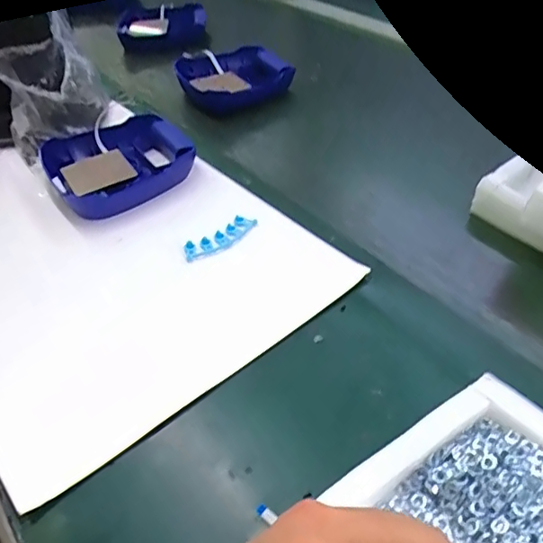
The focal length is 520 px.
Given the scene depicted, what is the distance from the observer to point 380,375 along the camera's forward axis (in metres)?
0.451

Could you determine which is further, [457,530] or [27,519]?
[27,519]

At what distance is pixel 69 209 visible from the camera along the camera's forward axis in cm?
64.6

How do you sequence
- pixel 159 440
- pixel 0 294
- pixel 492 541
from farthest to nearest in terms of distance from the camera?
pixel 0 294 → pixel 159 440 → pixel 492 541

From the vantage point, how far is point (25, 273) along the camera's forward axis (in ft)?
3.905

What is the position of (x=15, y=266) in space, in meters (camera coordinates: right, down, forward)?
(-0.573, -0.011, 1.165)

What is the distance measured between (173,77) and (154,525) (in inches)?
29.69

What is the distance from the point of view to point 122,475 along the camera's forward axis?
409 mm

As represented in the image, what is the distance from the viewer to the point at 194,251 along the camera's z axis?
57.9 centimetres

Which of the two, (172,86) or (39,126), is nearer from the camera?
(39,126)

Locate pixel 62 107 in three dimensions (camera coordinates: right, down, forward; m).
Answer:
(-0.279, -0.219, 0.695)

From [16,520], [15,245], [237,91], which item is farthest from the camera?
[15,245]

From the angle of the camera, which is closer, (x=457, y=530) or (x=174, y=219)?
(x=457, y=530)

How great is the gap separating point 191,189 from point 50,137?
8.61 inches

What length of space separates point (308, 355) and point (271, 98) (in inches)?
21.61

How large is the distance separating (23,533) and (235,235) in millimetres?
351

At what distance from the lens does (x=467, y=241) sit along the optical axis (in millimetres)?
586

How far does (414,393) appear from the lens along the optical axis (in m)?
0.430

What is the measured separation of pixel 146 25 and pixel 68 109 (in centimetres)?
66.6

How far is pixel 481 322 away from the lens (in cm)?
49.9

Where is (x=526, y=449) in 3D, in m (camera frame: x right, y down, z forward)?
(0.179, 0.126, 0.366)

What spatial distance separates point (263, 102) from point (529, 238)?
1.625 feet

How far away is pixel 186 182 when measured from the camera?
0.687 meters
